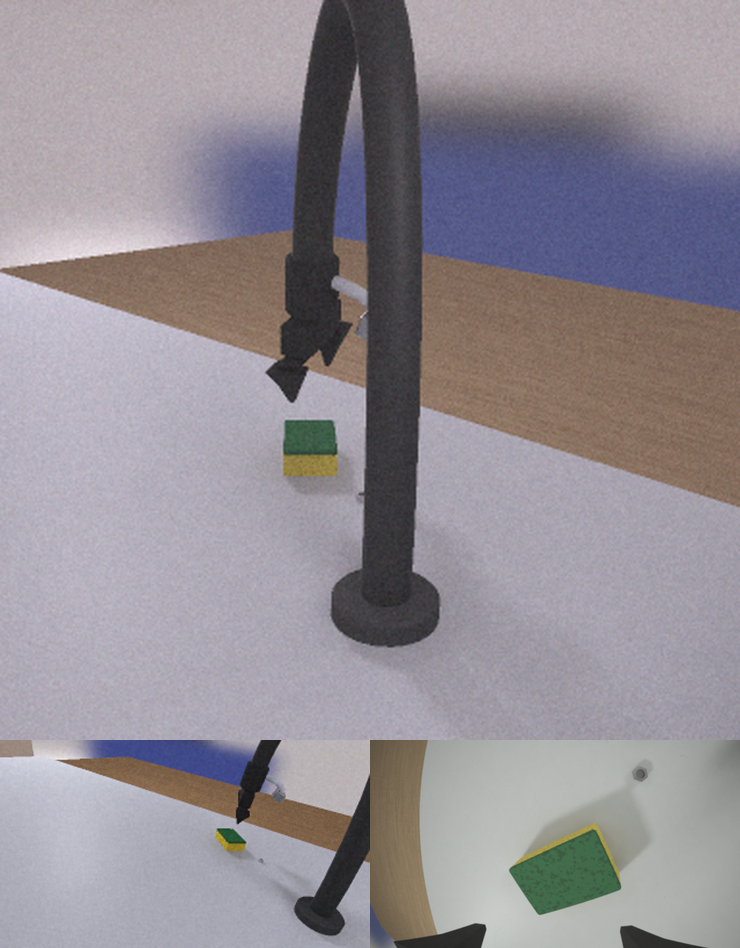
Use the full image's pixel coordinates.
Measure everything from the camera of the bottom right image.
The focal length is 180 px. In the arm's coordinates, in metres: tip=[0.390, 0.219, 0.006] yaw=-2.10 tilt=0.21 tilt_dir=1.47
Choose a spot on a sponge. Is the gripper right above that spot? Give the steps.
Sponge: pixel (567, 871)
Where the gripper would land: (570, 877)
Gap right in the picture ≈ -0.003 m
Gap up in the picture ≈ 0.007 m
Picture right, in the arm's axes = (cos(yaw), sin(yaw)) = (cos(-2.10), sin(-2.10)) = (-0.505, -0.863)
Picture up, in the arm's axes = (-sin(yaw), cos(yaw)) = (0.863, -0.505)
Move = gap right × picture right + gap up × picture up = -0.003 × (-0.505, -0.863) + 0.007 × (0.863, -0.505) = (0.008, -0.001) m
New position = tip + move = (0.390, 0.219) + (0.008, -0.001) = (0.398, 0.218) m
Length of the move = √(0.008² + (-0.001)²) = 0.008 m
Lined up (within 0.02 m)? 0.008 < 0.02, so yes
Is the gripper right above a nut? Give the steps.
Nut: pixel (643, 772)
Where the gripper would land: (570, 877)
Gap right in the picture ≈ 0.061 m
Gap up in the picture ≈ 0.094 m
Picture right, in the arm's axes = (cos(yaw), sin(yaw)) = (cos(-2.10), sin(-2.10)) = (-0.505, -0.863)
Picture up, in the arm's axes = (-sin(yaw), cos(yaw)) = (0.863, -0.505)
Move = gap right × picture right + gap up × picture up = 0.061 × (-0.505, -0.863) + 0.094 × (0.863, -0.505) = (0.050, -0.100) m
New position = tip + move = (0.390, 0.219) + (0.050, -0.100) = (0.440, 0.119) m
Length of the move = √(0.050² + (-0.100)²) = 0.112 m
Lined up (within 0.02 m)? 0.112 ≥ 0.02, so no
